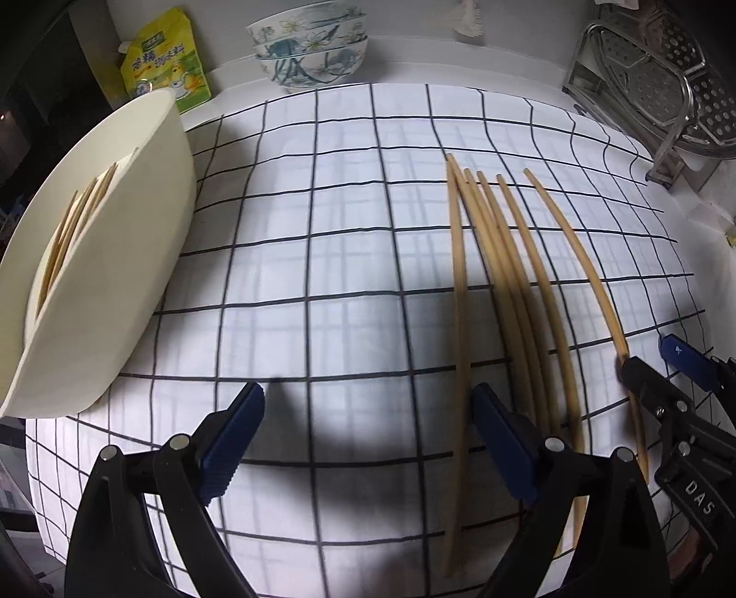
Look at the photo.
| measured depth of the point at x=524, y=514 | 0.09 m |
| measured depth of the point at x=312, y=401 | 0.12 m |
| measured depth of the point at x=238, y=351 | 0.13 m |
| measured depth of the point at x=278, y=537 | 0.09 m |
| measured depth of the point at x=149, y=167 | 0.09 m |
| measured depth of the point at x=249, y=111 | 0.19 m |
